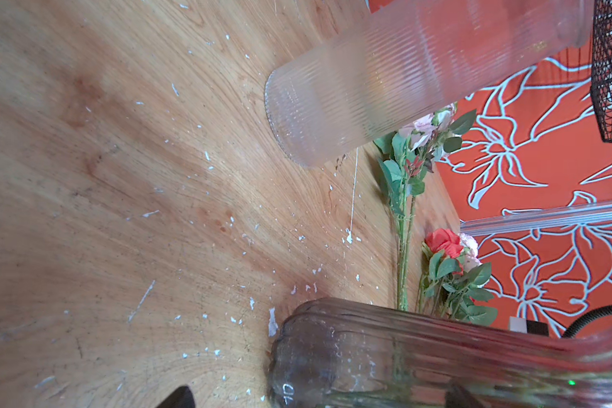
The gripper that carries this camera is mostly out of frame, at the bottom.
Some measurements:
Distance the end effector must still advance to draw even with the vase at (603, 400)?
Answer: around 0.4 in
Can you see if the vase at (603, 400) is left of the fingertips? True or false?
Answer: false
